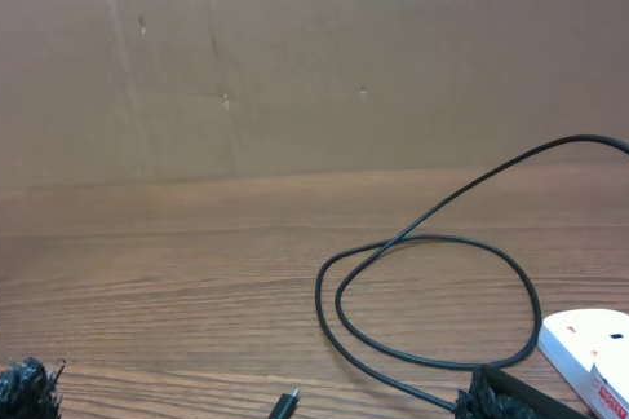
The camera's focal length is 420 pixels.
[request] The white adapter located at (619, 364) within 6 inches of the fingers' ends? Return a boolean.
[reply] false
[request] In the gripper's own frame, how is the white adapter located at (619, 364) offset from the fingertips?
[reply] 8.1 inches to the right, then 3.9 inches down, then 4.6 inches forward
